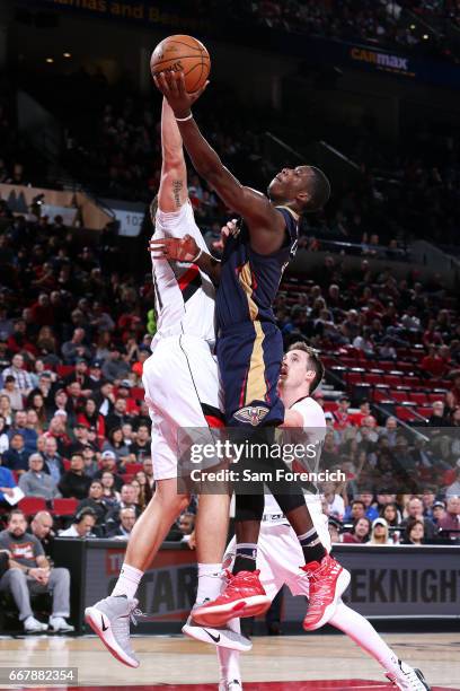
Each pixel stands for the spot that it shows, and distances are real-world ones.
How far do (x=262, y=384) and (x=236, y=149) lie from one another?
2327cm

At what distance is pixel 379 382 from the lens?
2173cm

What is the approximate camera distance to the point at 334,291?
78.3 ft

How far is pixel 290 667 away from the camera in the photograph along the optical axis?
902 centimetres

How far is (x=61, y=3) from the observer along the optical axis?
24453 mm

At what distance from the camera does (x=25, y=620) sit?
37.7 ft

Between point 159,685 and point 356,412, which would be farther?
point 356,412

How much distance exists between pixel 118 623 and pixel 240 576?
633mm

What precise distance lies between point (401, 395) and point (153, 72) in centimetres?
1612

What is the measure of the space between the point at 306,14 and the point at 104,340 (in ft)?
47.8

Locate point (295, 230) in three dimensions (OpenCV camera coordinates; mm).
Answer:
(328, -570, 5887)

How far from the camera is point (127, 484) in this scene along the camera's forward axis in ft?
42.7

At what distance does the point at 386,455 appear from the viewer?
16469mm

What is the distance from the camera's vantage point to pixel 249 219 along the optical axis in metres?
5.70

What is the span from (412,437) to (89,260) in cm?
662

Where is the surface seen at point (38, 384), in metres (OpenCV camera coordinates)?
(-2.43, 0.49, 15.02)

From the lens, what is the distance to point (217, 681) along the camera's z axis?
7.61 meters

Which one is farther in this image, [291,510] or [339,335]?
[339,335]

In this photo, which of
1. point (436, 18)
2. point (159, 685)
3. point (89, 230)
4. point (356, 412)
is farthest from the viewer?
point (436, 18)

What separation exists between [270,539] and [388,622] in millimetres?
6247

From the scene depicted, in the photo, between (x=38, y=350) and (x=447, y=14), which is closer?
(x=38, y=350)

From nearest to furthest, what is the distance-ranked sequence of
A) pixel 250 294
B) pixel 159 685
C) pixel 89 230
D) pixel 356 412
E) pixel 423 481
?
pixel 250 294
pixel 159 685
pixel 423 481
pixel 356 412
pixel 89 230

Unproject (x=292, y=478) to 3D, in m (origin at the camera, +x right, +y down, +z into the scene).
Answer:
(0.31, 0.66, 5.89)
